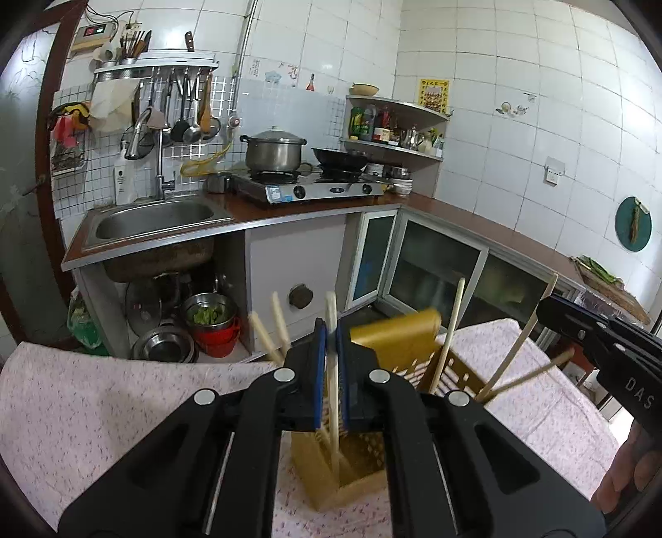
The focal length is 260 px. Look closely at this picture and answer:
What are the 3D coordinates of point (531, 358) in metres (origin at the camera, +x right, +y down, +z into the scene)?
(0.391, 0.184, 0.356)

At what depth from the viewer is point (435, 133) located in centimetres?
155.4

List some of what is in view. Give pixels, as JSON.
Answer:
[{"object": "yellow slotted utensil holder", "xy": [344, 468]}, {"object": "pale chopstick", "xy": [333, 373]}]

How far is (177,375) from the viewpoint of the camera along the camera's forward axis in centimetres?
26.9

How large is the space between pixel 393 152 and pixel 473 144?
67.1 centimetres

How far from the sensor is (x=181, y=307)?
3.126 feet

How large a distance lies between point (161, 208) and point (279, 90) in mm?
912

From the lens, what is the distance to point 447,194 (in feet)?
5.594

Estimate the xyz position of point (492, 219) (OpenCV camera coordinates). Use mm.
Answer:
(1121, -304, 1499)

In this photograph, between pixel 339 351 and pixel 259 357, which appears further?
pixel 259 357

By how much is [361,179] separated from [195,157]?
2.902 ft

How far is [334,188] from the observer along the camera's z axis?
43.27 inches

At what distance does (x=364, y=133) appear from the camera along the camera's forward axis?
5.206ft

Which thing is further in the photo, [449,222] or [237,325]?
[449,222]

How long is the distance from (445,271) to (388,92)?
60.62 inches

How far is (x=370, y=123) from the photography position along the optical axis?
1549mm

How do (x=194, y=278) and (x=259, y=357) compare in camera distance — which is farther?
(x=194, y=278)

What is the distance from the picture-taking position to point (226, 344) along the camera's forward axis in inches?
38.90
